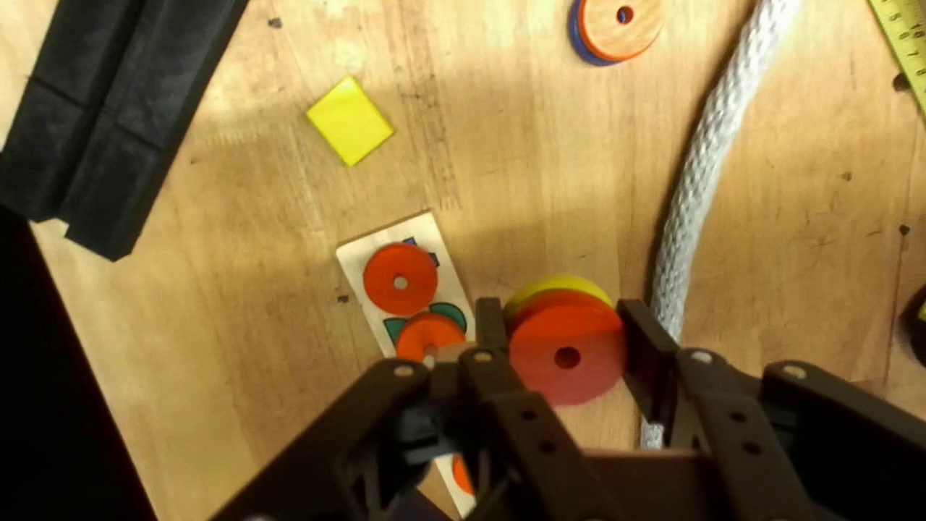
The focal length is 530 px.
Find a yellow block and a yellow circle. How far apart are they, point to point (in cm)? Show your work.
Yellow block: pixel (351, 122), depth ≈ 25.3 cm
Yellow circle: pixel (563, 284), depth ≈ 15.9 cm
Offset across the image ≈ 11.1 cm
Depth offset = 25.3 − 15.9 = 9.4 cm
Total distance = √(offset across the image² + depth offset²) = √(11.1² + 9.4²) = 14.5 cm
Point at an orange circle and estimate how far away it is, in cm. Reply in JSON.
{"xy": [567, 380], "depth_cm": 15.1}
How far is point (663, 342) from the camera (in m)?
0.138
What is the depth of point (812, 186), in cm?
27.3
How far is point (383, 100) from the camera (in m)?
0.259
